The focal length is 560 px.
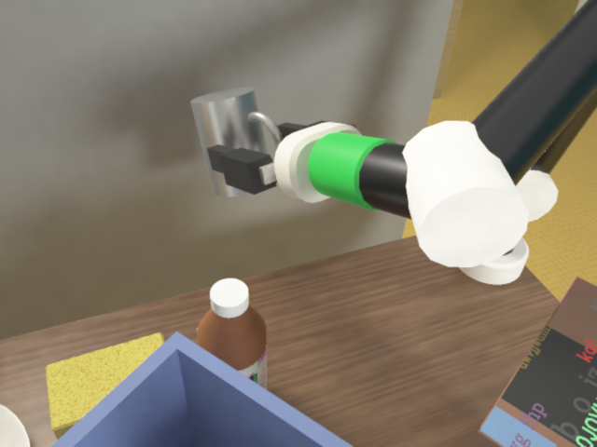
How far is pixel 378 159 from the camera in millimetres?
391

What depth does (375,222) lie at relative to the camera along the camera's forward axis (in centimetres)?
97.5

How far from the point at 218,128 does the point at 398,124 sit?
36.5cm

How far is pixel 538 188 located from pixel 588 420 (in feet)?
1.078

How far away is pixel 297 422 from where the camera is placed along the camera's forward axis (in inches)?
13.90

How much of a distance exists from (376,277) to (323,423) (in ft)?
0.670

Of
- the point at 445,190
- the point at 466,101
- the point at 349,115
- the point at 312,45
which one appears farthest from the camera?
the point at 466,101

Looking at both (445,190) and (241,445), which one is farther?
(241,445)

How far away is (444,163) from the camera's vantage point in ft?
1.106

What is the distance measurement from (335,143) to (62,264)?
0.516 meters

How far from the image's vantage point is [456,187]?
319mm

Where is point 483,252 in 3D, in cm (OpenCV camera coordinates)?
(11.4, 1.8, 34.8)

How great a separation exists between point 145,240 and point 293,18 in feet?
1.222

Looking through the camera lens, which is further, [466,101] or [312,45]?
[466,101]

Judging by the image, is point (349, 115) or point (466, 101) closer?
point (349, 115)

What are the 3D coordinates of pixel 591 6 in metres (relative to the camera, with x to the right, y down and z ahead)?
(0.222, -0.165, 0.427)

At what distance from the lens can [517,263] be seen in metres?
0.663

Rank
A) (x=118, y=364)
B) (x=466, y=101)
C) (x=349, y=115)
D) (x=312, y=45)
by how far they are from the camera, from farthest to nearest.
(x=466, y=101) > (x=349, y=115) > (x=312, y=45) > (x=118, y=364)

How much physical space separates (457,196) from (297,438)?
181 millimetres

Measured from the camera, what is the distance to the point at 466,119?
7.209ft

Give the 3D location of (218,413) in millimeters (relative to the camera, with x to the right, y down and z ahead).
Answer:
(-58, 138, 410)

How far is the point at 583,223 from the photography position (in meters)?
1.748

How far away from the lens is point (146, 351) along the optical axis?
55.1cm
